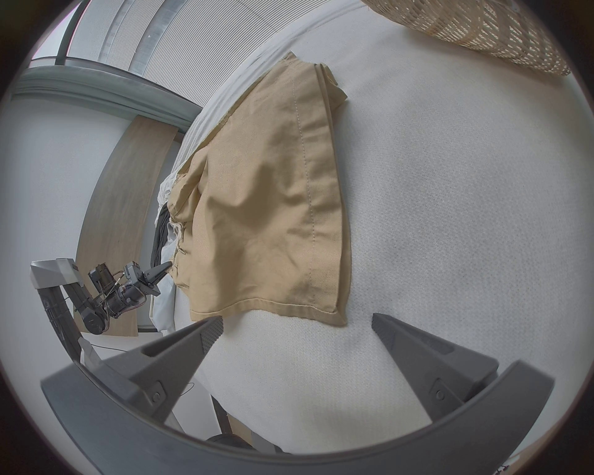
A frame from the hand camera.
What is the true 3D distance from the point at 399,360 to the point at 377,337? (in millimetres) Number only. 21
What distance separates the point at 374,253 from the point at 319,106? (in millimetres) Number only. 98
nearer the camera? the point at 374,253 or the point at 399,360 point at 399,360
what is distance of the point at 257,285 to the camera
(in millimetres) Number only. 142
